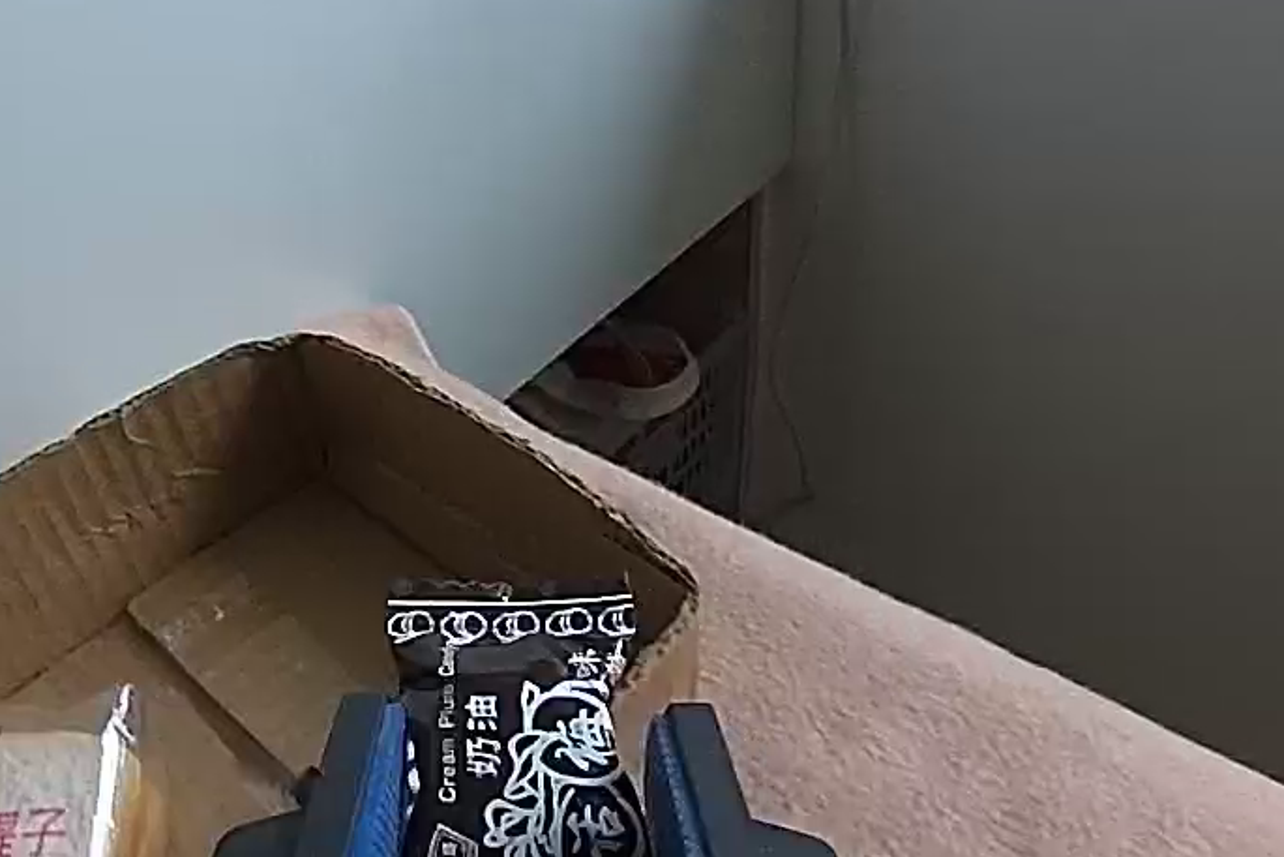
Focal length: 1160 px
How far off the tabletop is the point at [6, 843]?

Approx. 2 inches.

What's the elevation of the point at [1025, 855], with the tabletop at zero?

Approx. 0 inches.

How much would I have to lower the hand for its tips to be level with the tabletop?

Approx. 6 inches.

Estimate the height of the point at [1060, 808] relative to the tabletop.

Approx. 0 inches.

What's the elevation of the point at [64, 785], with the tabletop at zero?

Approx. 2 inches.

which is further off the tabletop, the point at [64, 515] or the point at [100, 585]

The point at [64, 515].

